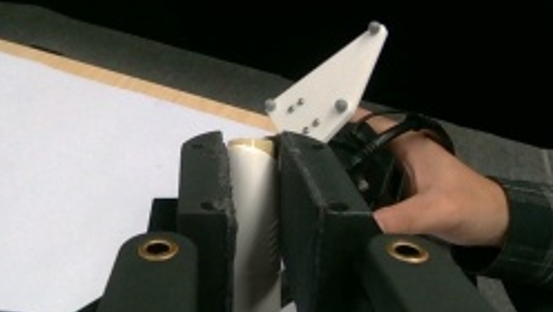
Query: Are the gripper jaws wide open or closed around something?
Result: closed around something
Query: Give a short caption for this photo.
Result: Dark gripper holding a white cylinder
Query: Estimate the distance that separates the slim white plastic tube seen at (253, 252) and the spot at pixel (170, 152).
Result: roughly 13.4 inches
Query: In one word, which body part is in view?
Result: Hand
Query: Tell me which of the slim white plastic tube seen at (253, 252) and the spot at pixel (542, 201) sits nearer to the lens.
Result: the slim white plastic tube seen at (253, 252)
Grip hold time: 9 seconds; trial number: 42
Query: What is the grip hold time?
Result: The grip hold time is 9 seconds.
